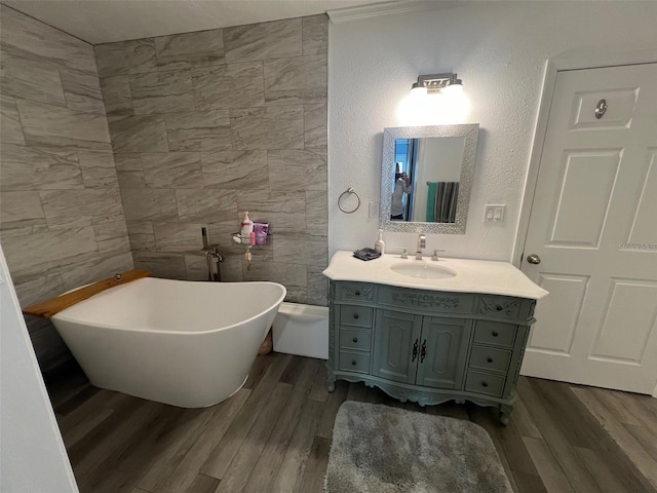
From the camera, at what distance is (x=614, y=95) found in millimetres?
1509

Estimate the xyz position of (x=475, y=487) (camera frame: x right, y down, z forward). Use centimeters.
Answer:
(70, 114, 127)

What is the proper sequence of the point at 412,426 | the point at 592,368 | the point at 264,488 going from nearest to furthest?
1. the point at 264,488
2. the point at 412,426
3. the point at 592,368

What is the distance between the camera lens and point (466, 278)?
5.15 feet

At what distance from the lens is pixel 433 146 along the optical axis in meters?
1.77

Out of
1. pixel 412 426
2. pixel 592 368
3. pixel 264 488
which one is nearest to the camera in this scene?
pixel 264 488

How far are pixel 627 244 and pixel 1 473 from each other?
291 cm

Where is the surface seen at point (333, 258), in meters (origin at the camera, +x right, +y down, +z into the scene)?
(0.03, 0.08, 1.91)

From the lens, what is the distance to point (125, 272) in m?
2.36

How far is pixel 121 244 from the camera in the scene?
2434 millimetres

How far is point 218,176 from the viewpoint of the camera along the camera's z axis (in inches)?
85.4

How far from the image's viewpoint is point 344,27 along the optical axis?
68.6 inches

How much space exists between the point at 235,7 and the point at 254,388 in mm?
2469

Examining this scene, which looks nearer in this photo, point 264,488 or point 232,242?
point 264,488

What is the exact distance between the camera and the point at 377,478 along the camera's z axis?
1307mm

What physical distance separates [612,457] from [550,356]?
23.6 inches

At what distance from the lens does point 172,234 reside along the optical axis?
2.39 meters

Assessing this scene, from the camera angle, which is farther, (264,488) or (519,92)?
(519,92)

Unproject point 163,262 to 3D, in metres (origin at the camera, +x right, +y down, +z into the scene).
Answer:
(-1.52, 0.15, 2.49)

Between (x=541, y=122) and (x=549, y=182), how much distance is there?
1.20 ft

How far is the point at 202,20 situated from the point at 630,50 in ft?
8.28

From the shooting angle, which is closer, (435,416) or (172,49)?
(435,416)

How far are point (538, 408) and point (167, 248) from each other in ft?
10.0
